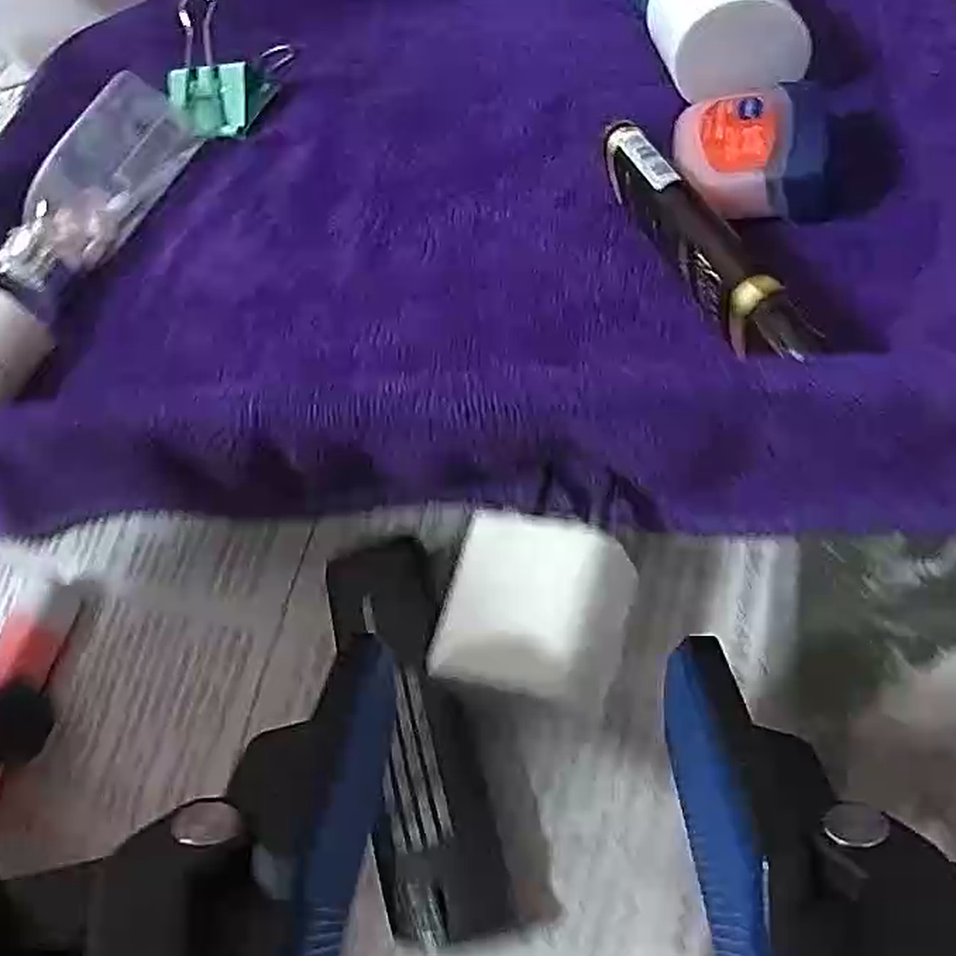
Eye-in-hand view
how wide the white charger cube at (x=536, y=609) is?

3.0 centimeters.

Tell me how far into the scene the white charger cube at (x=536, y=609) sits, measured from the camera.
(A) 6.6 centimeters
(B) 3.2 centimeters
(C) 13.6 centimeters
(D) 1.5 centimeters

C

